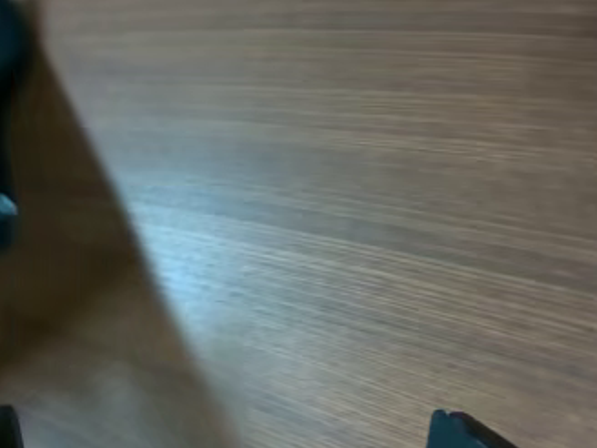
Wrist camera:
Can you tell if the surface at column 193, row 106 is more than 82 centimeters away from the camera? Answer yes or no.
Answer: No.
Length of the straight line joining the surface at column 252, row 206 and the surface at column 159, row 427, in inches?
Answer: 5.5 inches.
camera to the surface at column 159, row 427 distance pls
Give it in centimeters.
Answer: 33.2 centimeters.
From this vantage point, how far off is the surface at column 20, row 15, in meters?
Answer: 0.515 meters.
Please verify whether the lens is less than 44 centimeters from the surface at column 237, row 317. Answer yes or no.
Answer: Yes.
